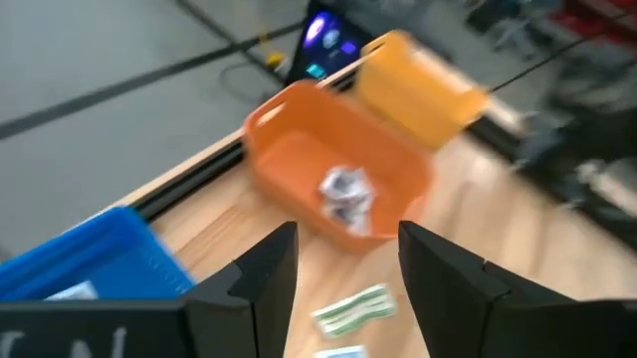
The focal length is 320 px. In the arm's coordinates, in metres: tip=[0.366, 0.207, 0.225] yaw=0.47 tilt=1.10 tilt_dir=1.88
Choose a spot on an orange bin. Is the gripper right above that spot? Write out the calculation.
Orange bin: pixel (299, 144)
Where the gripper would land: below the picture
Error right in the picture ≈ 0.020 m
Error up in the picture ≈ 0.268 m
Picture right, in the arm's axes = (cos(yaw), sin(yaw)) = (cos(0.47), sin(0.47)) = (0.892, 0.453)
Picture up, in the arm's axes = (-sin(yaw), cos(yaw)) = (-0.453, 0.892)
Move = error right × picture right + error up × picture up = 0.020 × (0.892, 0.453) + 0.268 × (-0.453, 0.892) = (-0.104, 0.248) m
New position = tip + move = (0.366, 0.207) + (-0.104, 0.248) = (0.262, 0.455) m
Distance to move = √((-0.104)² + 0.248²) = 0.269 m
Lined up (within 0.02 m)? 0.269 ≥ 0.02, so no
